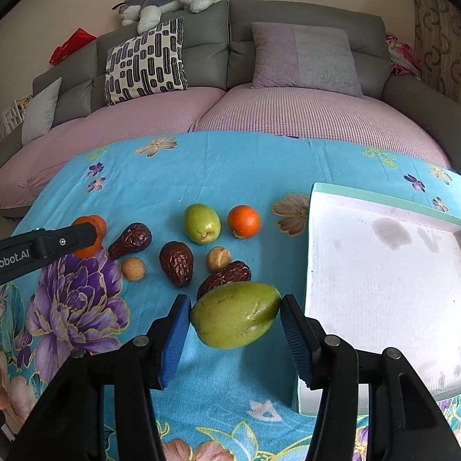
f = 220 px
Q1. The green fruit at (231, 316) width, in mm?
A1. It measures about 50 mm.

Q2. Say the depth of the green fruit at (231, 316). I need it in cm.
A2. Looks like 10.9 cm.

